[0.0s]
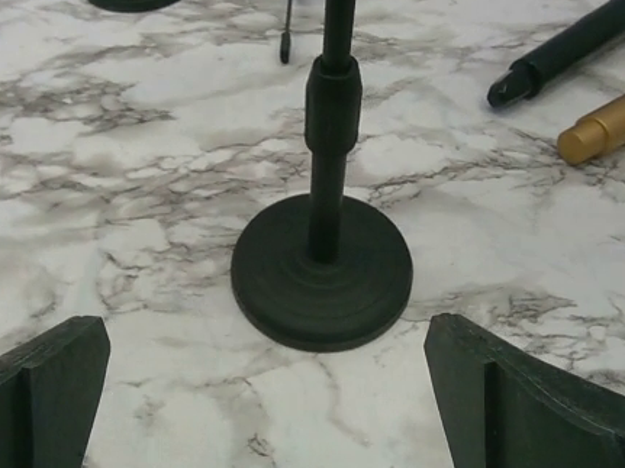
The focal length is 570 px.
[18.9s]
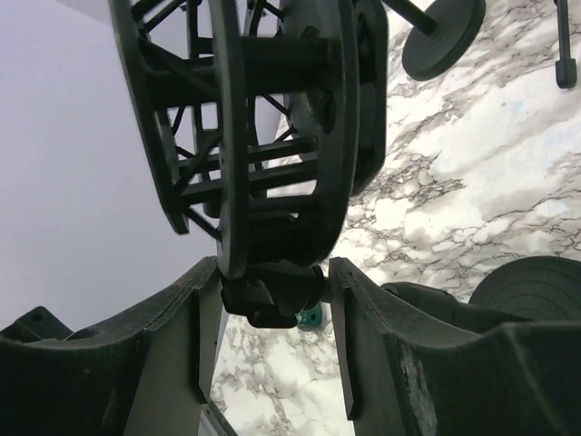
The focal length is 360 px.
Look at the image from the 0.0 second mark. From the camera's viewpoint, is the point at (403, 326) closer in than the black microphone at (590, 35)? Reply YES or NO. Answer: YES
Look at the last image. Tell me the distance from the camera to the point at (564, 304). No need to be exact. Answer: ~22 cm
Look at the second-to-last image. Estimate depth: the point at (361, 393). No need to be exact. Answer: ~30 cm
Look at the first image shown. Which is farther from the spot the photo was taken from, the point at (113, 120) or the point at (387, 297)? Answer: the point at (113, 120)
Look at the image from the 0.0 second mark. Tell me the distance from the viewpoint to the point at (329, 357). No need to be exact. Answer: ~32 cm
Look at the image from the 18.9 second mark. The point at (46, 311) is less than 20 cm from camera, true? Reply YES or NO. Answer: NO
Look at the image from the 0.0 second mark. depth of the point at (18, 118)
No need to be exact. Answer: ~43 cm
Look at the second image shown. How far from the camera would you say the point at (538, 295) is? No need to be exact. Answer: ~24 cm
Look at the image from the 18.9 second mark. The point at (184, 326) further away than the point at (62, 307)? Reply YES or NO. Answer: NO
